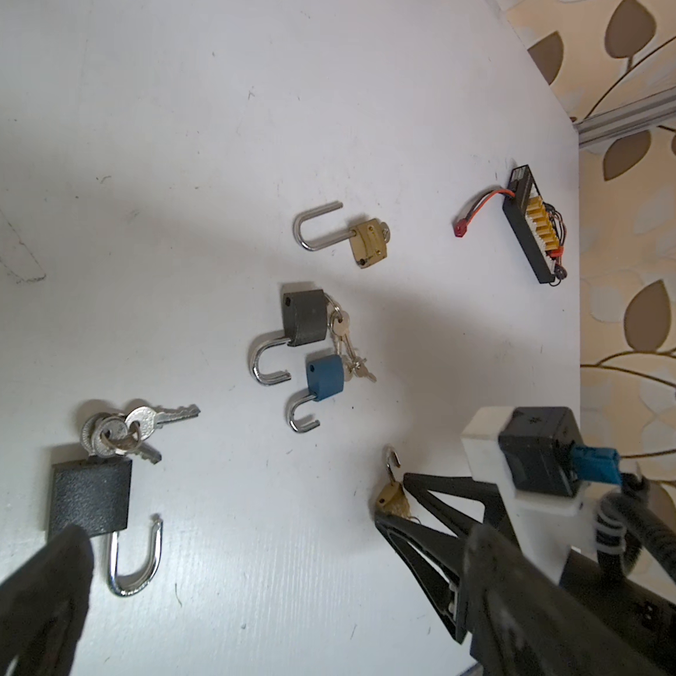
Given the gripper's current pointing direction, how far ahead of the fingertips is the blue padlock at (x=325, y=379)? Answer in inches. 5.9 inches
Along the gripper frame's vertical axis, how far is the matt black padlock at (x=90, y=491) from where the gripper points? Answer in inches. 1.7 inches down
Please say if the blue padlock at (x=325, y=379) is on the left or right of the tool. Right
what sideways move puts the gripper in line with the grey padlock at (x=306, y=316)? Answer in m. 0.018 meters to the right
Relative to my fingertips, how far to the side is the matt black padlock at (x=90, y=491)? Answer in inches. 3.1 inches to the left
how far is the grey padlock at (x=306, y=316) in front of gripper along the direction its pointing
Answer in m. 0.158 meters
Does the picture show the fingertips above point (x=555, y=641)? Yes
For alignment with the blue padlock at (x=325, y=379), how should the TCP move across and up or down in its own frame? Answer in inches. 1.2 inches to the right, then 2.2 inches down
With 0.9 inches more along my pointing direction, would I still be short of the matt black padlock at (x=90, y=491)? Yes
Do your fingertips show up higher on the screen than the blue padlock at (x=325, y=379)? No
